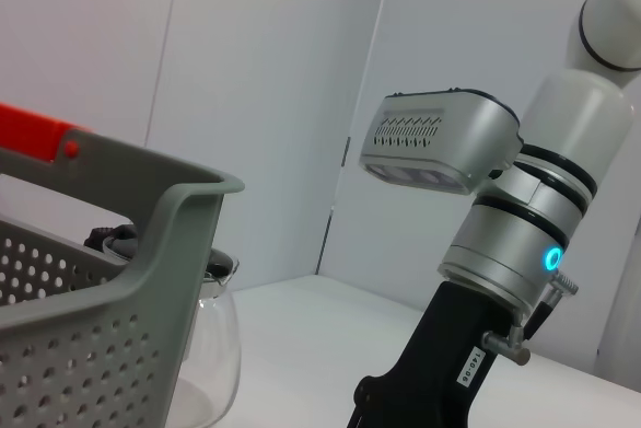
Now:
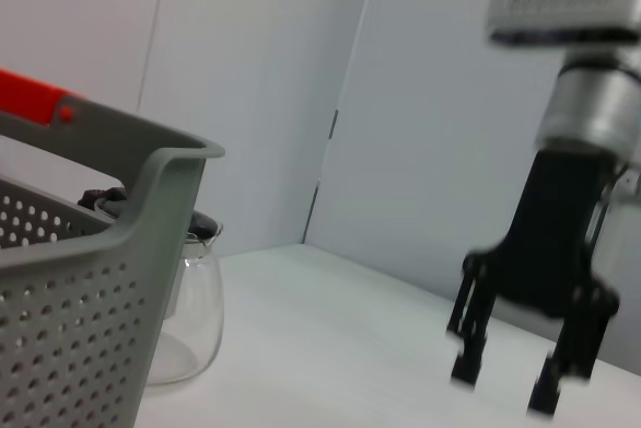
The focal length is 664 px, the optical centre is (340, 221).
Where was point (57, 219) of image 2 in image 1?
[62, 262]
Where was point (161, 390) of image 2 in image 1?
out of view
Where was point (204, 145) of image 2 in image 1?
[221, 178]
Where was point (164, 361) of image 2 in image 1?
[179, 410]
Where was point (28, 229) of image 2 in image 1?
[32, 273]
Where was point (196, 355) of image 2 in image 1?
[212, 402]
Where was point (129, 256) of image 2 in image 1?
[141, 306]
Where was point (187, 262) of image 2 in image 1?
[201, 302]
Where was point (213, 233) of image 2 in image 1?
[229, 271]
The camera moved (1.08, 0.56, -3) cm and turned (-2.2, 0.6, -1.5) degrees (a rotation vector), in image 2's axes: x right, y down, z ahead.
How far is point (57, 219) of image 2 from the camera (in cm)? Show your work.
Match in image 1: (62, 262)
Lens distortion: small
Without the rotation = (62, 262) rotated by (2.2, -0.6, 1.5) degrees = (54, 229)
Disparity in y = 229 - 219 = 10 px
Pixels from centre = 229 - 221 = 8 px
Depth = (focal length * move down - pixels from centre * move ahead) / disparity = (664 * 0.56 - 8 * (-3)) / 10 = (371.84 - (-24)) / 10 = 395.84 / 10 = 39.6 cm
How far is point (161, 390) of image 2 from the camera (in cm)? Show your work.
Match in image 1: out of view, so can't triangulate
Estimated depth ≈ 48.5 cm
